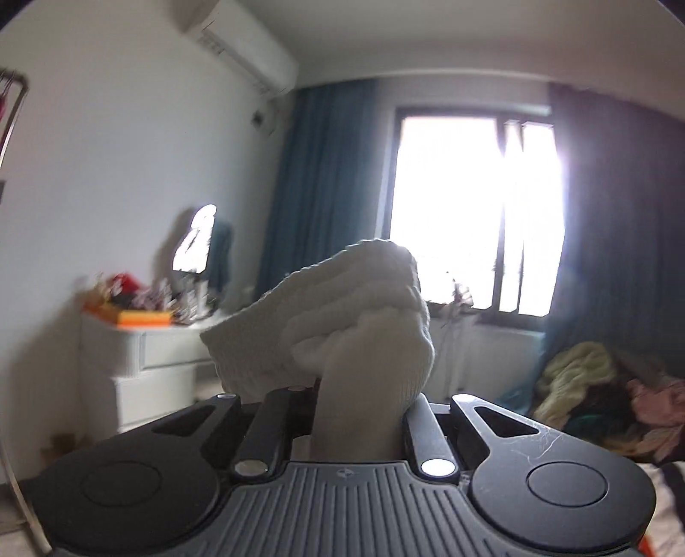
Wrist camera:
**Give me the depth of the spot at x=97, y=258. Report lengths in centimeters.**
115.2

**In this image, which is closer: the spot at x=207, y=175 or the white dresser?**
white dresser

